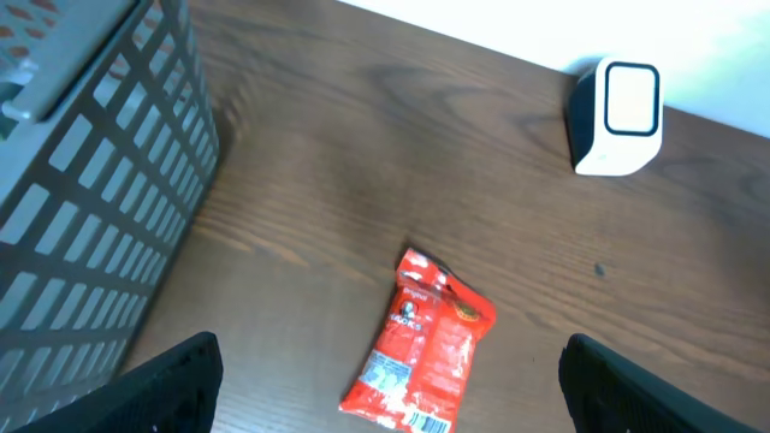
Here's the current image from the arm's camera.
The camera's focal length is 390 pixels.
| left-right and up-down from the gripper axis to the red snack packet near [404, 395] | 1.6 cm right, then 23.3 cm down. |
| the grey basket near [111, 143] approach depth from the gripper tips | 12.6 cm. |
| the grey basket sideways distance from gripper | 14.3 cm left. |
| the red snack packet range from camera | 35.9 cm. |
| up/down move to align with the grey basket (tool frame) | 1.8 cm up. |
